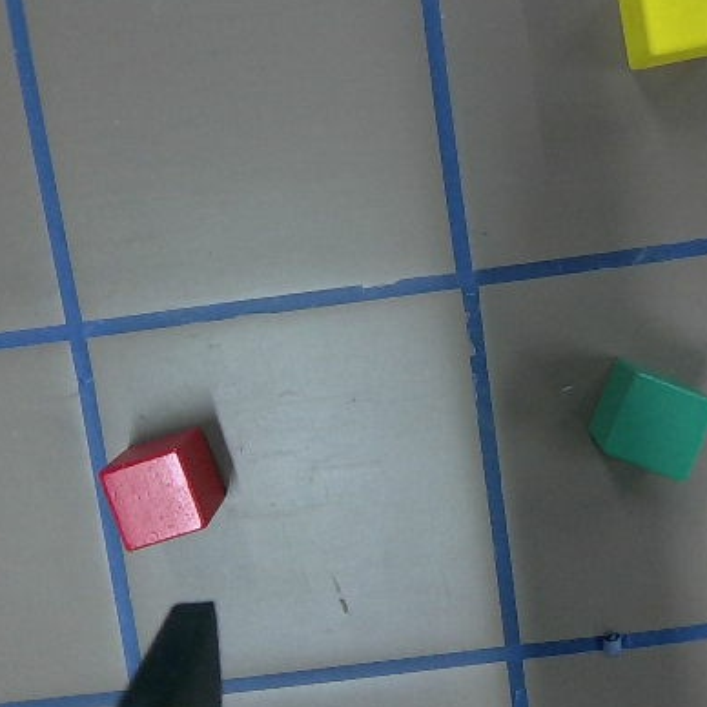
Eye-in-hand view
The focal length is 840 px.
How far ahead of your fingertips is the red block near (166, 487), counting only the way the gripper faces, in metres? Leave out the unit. 0.312
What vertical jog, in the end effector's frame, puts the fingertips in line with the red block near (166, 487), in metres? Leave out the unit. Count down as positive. 0.075
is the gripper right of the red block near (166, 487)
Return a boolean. true
